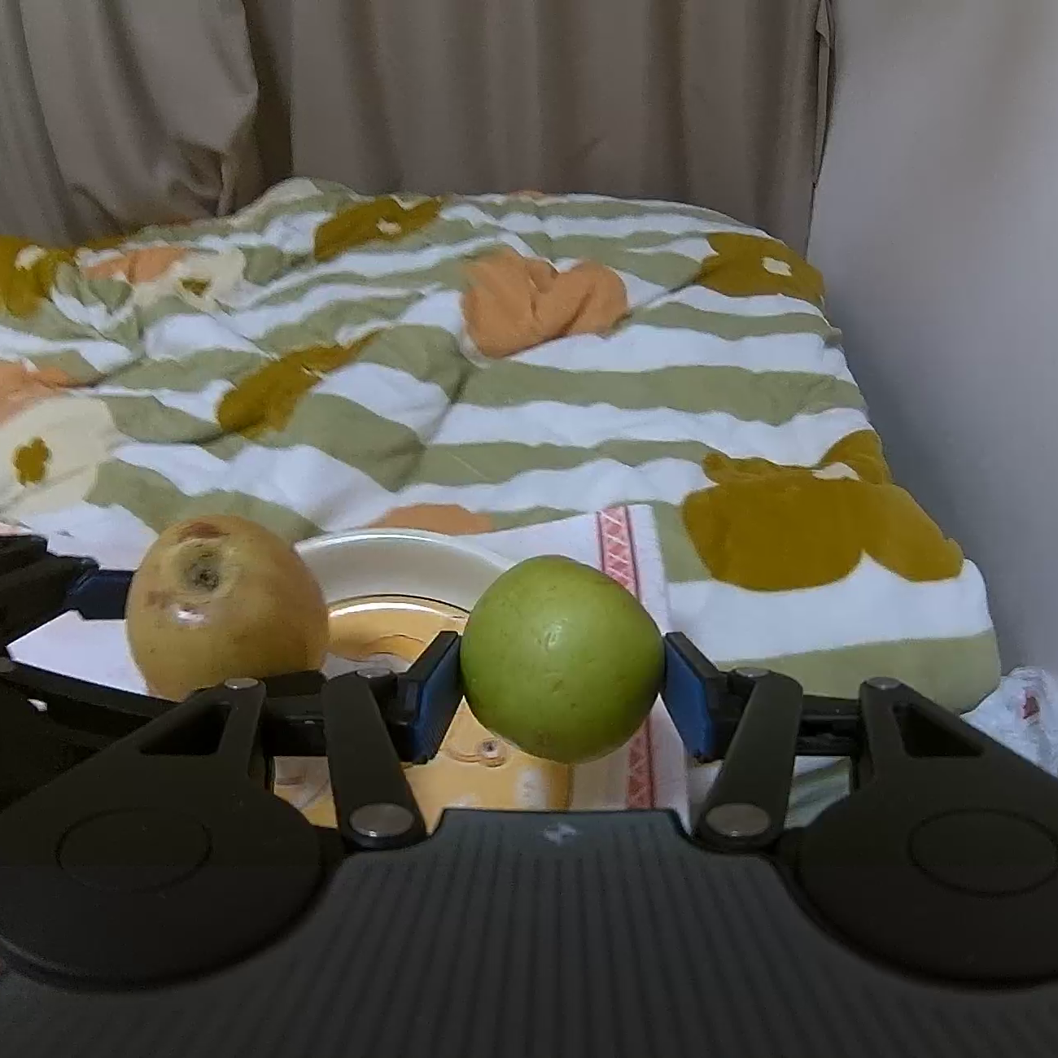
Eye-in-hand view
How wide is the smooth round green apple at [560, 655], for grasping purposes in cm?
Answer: Probably around 4.5 cm.
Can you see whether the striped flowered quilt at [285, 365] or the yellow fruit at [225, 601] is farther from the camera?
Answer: My answer is the striped flowered quilt.
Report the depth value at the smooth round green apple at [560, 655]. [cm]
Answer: Depth: 11.8 cm.
